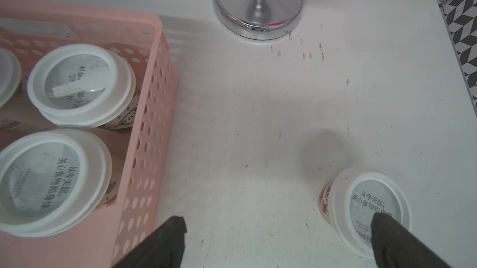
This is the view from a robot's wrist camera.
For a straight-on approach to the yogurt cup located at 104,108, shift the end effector 141 millimetres left and 18 millimetres up.
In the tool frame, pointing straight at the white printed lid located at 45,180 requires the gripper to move down.
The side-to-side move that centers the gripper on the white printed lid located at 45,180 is 172 millimetres left.
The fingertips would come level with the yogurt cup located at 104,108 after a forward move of 83 millimetres.
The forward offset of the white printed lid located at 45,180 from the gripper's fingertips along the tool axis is 45 millimetres.
